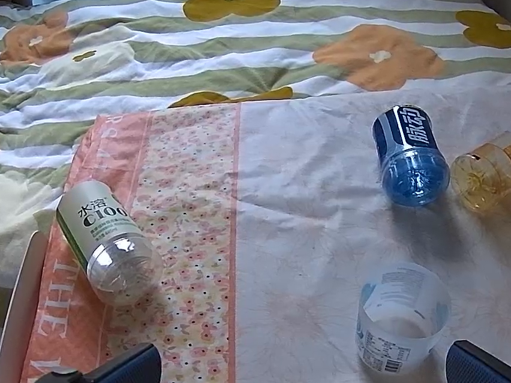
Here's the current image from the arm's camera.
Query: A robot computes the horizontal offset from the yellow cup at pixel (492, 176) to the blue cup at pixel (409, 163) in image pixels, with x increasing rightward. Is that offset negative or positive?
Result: Negative.
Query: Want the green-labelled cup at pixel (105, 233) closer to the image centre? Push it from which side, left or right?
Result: Left.
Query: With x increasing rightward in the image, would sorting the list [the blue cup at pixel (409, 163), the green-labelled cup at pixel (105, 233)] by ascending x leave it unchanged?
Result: No.
